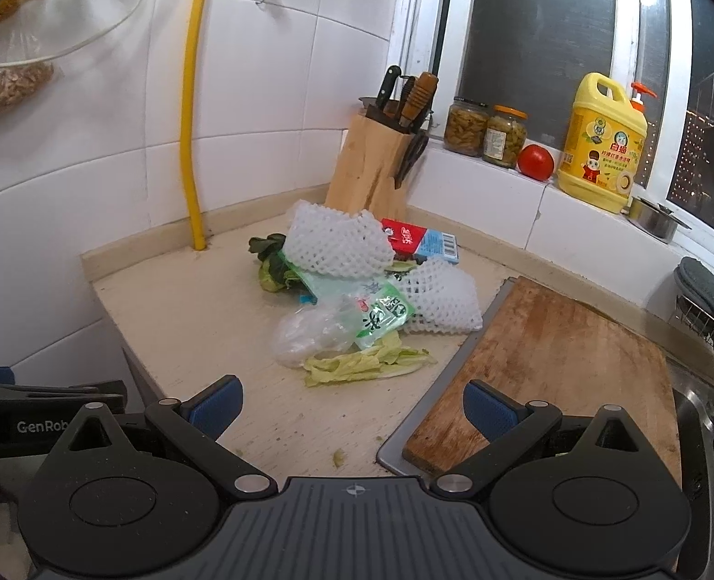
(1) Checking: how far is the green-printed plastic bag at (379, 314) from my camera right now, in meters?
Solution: 0.339m
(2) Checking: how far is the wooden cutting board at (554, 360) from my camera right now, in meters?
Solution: 0.336m
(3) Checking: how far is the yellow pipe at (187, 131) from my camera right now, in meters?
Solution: 0.418m
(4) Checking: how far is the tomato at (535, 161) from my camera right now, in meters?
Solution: 0.516m
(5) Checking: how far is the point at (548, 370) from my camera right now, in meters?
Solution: 0.320m
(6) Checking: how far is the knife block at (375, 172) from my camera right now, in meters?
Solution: 0.579m
